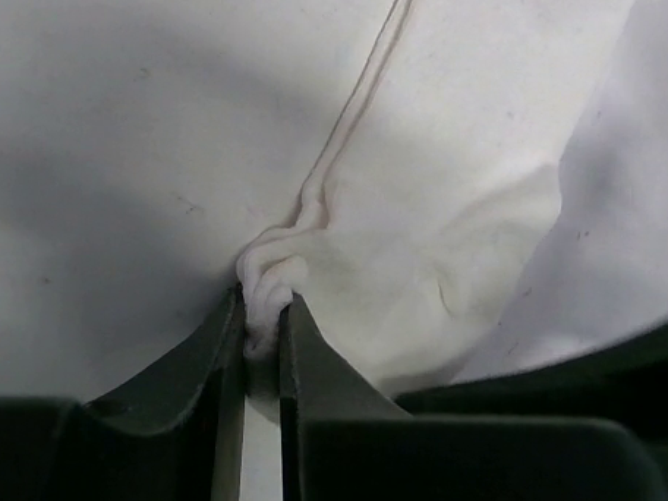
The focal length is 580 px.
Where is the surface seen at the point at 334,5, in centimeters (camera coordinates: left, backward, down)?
(0.0, -13.8, -6.0)

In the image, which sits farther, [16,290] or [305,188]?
[305,188]

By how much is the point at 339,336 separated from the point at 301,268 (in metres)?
0.030

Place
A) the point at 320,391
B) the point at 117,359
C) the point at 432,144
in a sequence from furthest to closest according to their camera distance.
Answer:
the point at 432,144 → the point at 117,359 → the point at 320,391

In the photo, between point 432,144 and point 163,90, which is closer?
point 163,90

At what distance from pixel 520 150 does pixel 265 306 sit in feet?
0.358

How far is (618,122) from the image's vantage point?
0.796ft

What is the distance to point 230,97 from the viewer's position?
0.130 meters

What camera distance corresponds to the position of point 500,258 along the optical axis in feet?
0.656

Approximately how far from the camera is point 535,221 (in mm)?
206

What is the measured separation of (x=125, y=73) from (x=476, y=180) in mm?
113

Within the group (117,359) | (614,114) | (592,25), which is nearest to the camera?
(117,359)

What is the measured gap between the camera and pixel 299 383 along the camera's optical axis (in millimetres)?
88

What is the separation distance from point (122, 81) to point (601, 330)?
27.9 cm

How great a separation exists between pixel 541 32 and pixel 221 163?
112 millimetres

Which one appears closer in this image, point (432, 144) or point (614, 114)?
point (432, 144)

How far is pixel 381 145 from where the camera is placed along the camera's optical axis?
160 mm

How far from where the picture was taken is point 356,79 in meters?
0.151

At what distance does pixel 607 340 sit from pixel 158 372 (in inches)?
11.41

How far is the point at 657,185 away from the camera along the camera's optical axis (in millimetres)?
288

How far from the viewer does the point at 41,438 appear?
0.107ft

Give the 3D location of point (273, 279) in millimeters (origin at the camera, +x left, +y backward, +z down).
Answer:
(16, -146, 7)

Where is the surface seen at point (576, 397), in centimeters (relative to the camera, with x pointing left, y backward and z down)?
(-7.0, -17.2, 4.3)
